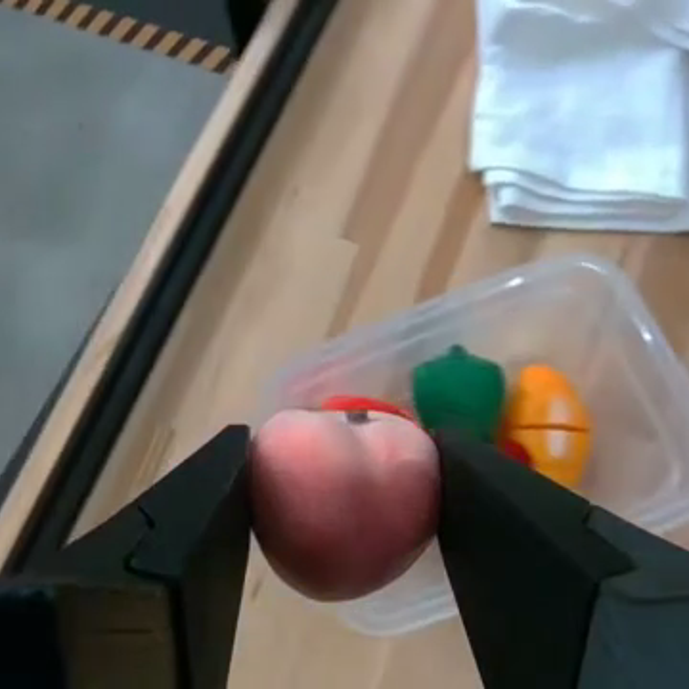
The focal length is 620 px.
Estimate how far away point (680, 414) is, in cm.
32.2
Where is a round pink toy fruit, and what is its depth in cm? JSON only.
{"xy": [343, 462], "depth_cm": 9.1}
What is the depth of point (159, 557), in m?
0.061
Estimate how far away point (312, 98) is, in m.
0.410
